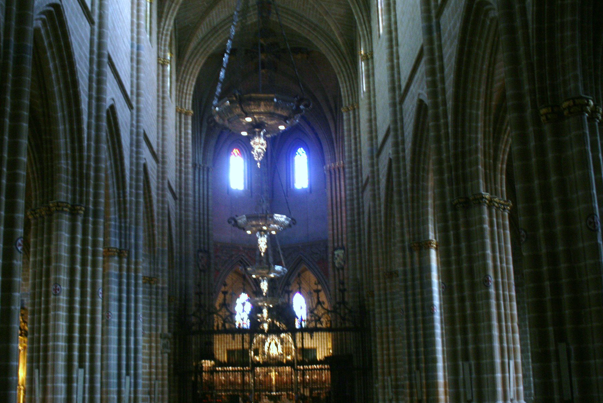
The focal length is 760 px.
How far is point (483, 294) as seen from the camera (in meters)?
16.5

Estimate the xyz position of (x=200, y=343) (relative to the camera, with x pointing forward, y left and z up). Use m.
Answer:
(34.27, 4.61, -6.49)

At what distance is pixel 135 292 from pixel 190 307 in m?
13.8

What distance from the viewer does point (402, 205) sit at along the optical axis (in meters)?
23.3

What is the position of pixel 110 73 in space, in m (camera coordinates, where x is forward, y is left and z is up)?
(19.90, 5.07, 3.38)

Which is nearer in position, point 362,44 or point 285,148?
point 362,44

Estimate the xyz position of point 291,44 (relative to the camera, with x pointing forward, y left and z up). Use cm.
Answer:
(3859, 54, 790)

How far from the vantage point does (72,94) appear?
54.7 ft

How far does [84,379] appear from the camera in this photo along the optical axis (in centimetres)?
1648

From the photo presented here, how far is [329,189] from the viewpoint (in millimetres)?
41832

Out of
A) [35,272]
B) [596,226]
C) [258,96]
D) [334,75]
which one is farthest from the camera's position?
[334,75]

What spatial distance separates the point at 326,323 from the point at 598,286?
888 inches

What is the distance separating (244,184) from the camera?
45.6m

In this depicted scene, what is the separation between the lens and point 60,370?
15.6m

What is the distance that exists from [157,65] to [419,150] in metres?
11.6

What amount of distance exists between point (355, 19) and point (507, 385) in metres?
20.8

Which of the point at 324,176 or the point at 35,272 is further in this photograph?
the point at 324,176

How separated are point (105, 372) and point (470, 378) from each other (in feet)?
30.8

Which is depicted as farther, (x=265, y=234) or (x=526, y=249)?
(x=265, y=234)

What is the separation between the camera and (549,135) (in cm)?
1199

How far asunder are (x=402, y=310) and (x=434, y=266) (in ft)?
9.18

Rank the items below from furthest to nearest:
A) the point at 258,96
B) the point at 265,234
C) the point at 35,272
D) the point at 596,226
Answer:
the point at 265,234 → the point at 258,96 → the point at 35,272 → the point at 596,226

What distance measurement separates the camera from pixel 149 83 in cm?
2593
